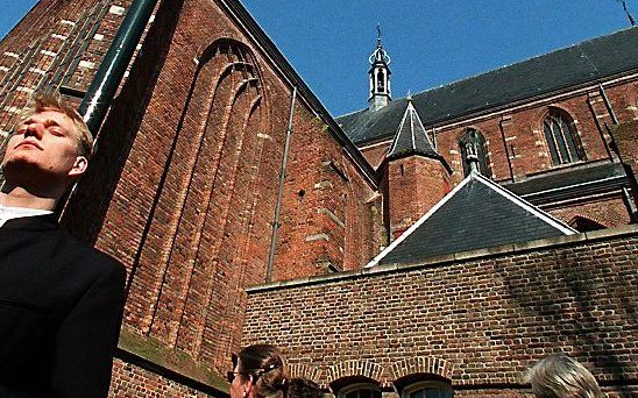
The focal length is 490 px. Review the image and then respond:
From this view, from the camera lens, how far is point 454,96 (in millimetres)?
27587

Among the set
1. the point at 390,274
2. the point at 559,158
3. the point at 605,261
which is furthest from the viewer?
the point at 559,158

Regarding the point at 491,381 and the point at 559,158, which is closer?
the point at 491,381

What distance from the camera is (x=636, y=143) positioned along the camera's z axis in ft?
36.9

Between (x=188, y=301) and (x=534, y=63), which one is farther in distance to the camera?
(x=534, y=63)

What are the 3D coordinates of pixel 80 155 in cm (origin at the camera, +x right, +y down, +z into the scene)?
(-82, -15, 169)

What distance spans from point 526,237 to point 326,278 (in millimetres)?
3866

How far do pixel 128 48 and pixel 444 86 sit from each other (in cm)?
2893

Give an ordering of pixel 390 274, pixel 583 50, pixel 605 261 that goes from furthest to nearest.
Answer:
pixel 583 50 > pixel 390 274 > pixel 605 261

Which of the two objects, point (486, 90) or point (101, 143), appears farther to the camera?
point (486, 90)

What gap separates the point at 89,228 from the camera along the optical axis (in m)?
7.89

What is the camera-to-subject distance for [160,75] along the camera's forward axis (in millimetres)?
10232

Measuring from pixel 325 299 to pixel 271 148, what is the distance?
624 centimetres

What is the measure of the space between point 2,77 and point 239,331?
815cm

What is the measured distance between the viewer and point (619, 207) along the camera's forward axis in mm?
15256

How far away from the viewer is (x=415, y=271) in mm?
8910

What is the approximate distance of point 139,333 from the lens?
8.77m

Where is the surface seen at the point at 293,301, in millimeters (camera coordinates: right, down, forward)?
(-499, 2035, 10012)

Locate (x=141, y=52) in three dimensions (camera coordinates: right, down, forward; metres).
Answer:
(-3.25, -2.69, 8.83)

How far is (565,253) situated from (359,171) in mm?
11393

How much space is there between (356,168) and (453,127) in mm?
8020

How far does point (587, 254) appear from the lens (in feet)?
25.3

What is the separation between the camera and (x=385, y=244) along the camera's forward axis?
1743cm
